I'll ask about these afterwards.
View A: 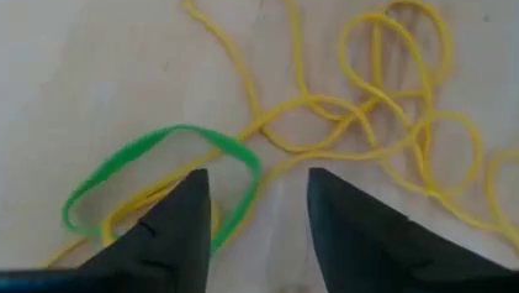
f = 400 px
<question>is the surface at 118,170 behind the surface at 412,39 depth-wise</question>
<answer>no</answer>
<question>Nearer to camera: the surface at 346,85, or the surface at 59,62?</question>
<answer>the surface at 59,62</answer>
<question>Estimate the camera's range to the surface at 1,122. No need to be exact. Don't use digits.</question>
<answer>twelve centimetres</answer>
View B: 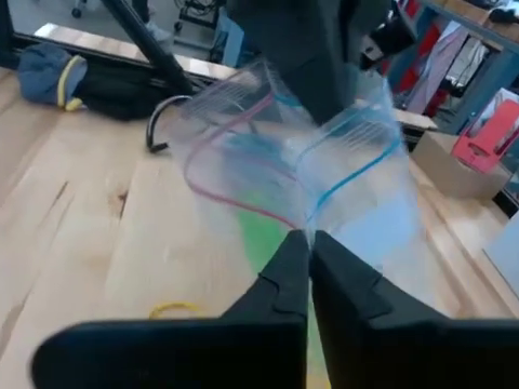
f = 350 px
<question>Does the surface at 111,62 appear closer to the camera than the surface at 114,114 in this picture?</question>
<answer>no</answer>
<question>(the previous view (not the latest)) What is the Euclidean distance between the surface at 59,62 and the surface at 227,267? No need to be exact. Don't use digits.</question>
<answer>nine centimetres</answer>
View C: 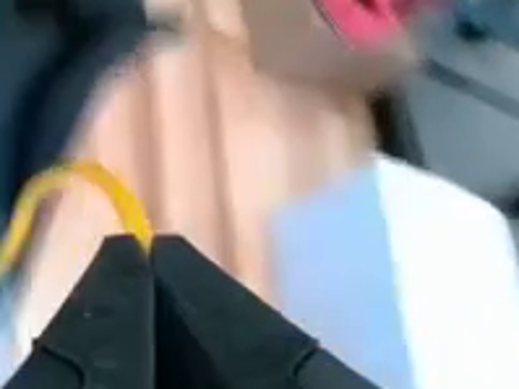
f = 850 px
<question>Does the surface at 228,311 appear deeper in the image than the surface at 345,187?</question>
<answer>no</answer>
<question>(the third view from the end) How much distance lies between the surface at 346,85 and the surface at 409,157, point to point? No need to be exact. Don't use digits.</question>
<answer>four centimetres</answer>
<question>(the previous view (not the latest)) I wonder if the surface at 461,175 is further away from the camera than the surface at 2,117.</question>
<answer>yes</answer>
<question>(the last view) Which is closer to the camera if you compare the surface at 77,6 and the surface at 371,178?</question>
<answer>the surface at 77,6</answer>
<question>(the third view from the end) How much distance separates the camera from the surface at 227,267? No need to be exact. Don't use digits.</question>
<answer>fourteen centimetres</answer>
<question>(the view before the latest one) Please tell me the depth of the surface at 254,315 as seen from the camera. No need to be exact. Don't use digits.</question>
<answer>six centimetres</answer>
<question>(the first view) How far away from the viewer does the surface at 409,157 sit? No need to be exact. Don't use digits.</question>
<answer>sixteen centimetres</answer>
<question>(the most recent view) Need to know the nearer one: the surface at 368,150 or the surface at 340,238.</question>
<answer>the surface at 340,238</answer>
